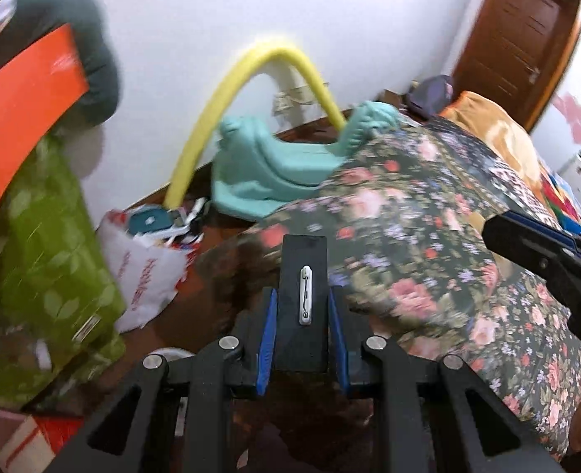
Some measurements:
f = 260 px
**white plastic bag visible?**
yep

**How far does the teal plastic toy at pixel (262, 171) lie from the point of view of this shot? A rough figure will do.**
around 74 cm

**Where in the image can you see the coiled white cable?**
I don't see a coiled white cable.

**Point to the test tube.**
I can't answer that: there isn't a test tube in the photo.

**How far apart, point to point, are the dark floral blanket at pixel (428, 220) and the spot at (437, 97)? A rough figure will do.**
around 180 cm

